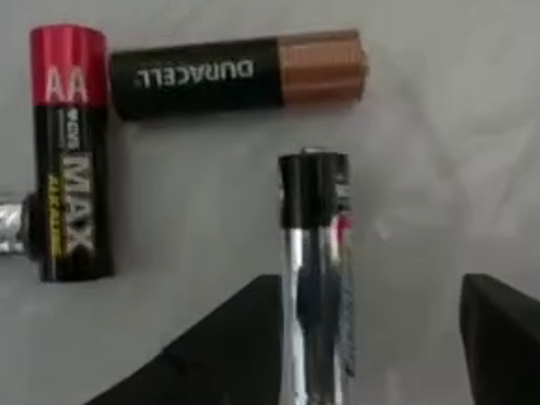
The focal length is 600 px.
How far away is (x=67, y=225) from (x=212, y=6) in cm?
5.1

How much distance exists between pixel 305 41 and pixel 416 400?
0.074m

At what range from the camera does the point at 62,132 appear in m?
0.112

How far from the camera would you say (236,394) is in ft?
0.231

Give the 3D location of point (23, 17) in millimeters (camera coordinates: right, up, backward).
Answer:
(-49, 37, -123)

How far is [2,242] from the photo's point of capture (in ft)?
0.367

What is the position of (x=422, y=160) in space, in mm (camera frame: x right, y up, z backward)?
(31, 8, -120)

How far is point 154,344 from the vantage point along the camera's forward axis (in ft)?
0.402

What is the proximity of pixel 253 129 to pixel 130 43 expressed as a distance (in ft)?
0.098

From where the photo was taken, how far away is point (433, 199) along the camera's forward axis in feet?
0.393

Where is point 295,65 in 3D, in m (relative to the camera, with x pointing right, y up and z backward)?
(0.005, 0.025, -0.109)

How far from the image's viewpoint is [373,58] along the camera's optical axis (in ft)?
0.393

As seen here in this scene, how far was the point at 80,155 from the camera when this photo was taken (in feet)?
0.372

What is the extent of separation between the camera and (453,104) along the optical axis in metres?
0.119

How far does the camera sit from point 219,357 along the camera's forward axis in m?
0.073

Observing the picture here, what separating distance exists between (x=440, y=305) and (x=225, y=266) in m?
0.044

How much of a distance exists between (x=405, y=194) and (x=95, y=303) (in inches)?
2.59

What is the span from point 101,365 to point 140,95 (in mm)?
54
